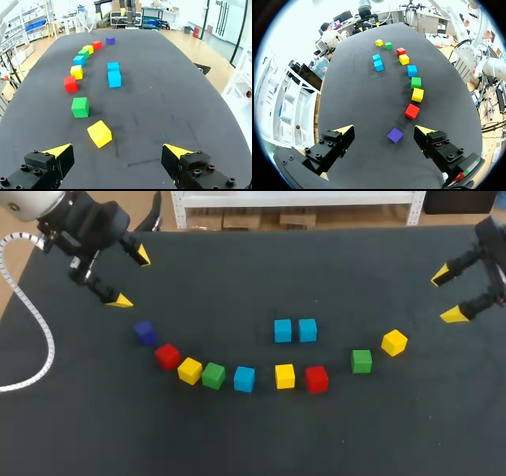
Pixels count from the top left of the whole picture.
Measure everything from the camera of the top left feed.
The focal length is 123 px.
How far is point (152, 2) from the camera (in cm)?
308.5
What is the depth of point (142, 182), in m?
0.16
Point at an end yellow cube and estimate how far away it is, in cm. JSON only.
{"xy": [100, 133], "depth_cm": 19.0}
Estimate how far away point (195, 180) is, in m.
0.05
